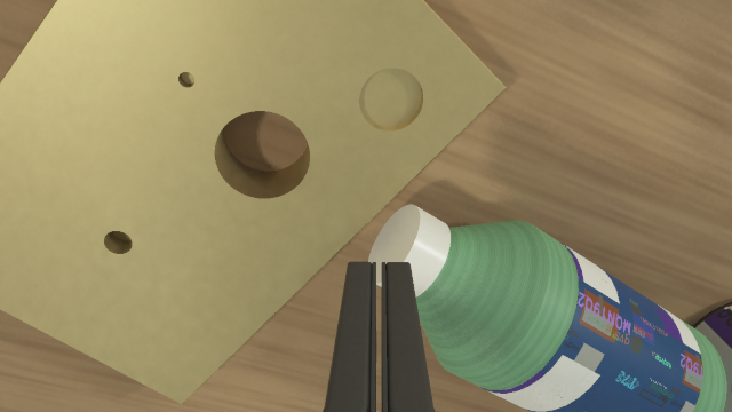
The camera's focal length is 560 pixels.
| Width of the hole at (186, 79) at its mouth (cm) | 0.5 centimetres |
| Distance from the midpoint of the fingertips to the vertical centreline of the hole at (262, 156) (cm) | 2.7 centimetres |
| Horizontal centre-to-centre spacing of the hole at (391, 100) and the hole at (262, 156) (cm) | 4.5 centimetres |
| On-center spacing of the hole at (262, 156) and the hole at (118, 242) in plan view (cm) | 5.9 centimetres |
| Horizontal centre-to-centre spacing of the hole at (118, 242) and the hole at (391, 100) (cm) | 10.3 centimetres |
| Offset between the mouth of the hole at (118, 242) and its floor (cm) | 0.9 centimetres |
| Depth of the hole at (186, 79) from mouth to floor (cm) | 0.5 centimetres |
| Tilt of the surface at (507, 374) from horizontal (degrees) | 18° |
